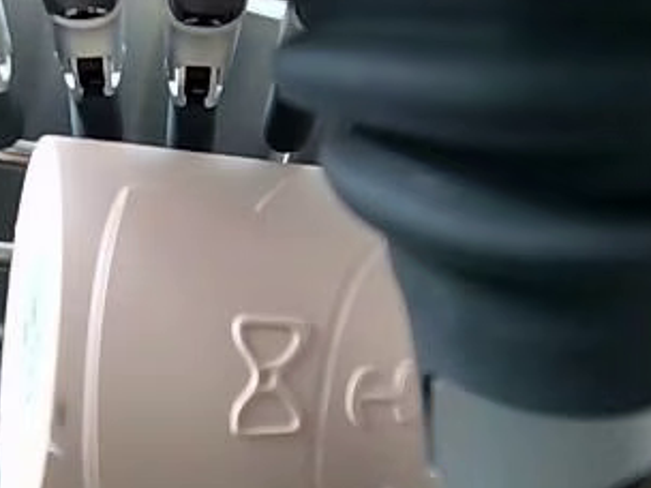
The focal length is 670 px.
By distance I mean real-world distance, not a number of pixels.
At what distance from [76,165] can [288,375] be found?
51mm

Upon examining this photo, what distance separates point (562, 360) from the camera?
2.69 inches

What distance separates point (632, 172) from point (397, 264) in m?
0.02

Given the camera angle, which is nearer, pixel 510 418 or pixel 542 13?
pixel 542 13

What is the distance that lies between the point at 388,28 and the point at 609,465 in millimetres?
52

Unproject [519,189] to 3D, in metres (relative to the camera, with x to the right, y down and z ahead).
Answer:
(0.016, -0.004, 0.060)

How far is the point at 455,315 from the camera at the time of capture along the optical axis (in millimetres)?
68

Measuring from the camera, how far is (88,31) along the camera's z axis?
0.12 m

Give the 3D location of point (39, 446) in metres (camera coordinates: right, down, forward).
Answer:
(-0.045, 0.032, 0.100)

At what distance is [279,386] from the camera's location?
0.11m

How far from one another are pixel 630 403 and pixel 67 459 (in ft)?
0.24

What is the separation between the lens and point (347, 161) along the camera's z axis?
67 millimetres

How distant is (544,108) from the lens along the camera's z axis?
5.4cm

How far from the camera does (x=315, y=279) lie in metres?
0.11

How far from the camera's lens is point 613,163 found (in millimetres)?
57

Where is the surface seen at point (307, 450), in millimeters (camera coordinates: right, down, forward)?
(-3, 33, 108)

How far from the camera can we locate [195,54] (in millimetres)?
129

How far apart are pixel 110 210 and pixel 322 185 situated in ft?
0.13
